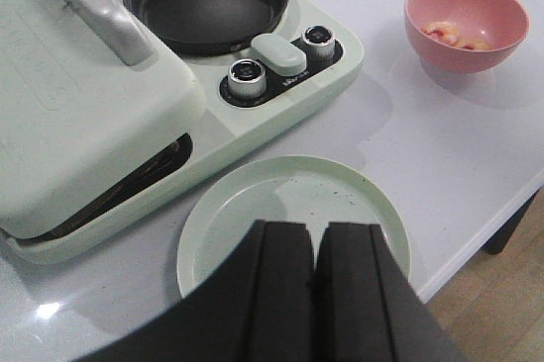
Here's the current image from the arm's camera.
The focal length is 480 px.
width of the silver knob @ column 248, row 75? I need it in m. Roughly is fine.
About 0.03 m, judging by the image.
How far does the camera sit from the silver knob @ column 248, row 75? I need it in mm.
It's about 426 mm away.
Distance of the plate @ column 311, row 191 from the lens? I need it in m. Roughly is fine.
Around 0.44 m.
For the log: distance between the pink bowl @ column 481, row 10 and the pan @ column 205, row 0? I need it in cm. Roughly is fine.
Around 32 cm.
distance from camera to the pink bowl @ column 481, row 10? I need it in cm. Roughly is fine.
Somewhere near 58 cm.
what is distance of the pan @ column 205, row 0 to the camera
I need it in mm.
I'd say 540 mm.
